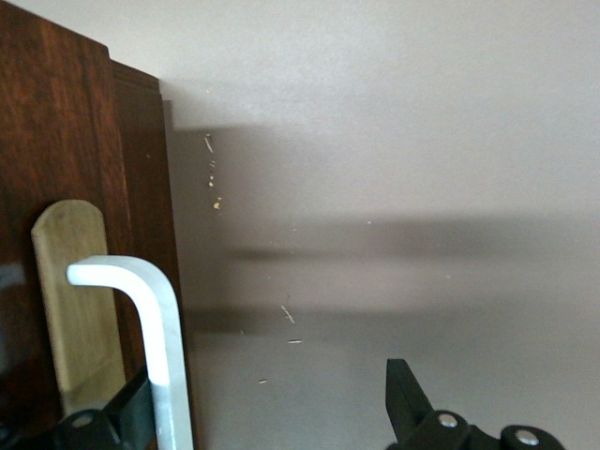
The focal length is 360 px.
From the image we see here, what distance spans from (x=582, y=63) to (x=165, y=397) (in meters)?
0.296

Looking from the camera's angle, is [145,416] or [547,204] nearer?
[145,416]

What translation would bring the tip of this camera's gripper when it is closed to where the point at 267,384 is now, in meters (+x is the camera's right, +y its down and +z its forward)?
(-0.020, 0.071, 0.144)

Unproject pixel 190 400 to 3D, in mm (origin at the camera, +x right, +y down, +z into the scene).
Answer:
(-100, 153, 321)

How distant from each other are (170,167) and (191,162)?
0.061 feet

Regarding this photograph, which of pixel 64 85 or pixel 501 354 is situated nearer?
pixel 64 85

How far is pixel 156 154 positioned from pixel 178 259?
0.086 meters

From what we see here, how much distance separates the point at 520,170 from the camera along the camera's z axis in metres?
0.245

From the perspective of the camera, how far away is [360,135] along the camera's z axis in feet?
0.843

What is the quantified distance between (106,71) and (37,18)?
0.034m

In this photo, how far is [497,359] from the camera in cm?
27.3

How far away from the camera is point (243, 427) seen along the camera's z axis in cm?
32.2

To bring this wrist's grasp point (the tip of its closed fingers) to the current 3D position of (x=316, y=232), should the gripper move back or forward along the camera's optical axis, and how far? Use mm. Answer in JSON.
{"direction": "forward", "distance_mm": 111}

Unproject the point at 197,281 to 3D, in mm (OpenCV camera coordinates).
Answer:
(-87, 43, 299)

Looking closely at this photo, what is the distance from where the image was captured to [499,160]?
246mm

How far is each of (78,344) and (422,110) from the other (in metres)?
0.236

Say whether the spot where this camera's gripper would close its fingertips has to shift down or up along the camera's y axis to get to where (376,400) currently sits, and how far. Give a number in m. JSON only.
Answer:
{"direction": "down", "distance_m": 0.078}

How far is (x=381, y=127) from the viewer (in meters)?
0.254

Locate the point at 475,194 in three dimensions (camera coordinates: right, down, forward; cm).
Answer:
(12.1, -2.4, 25.3)

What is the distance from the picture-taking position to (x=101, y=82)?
0.537 ft

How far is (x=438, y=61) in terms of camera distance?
239 millimetres

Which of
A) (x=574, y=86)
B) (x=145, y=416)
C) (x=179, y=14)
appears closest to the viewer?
(x=145, y=416)

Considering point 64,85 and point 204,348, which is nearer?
point 64,85

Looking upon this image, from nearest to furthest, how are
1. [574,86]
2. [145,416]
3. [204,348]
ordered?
[145,416], [574,86], [204,348]

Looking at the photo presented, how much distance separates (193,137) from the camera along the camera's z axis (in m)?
0.275

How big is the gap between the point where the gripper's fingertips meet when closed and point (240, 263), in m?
0.136

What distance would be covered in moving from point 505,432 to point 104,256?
14.3 cm
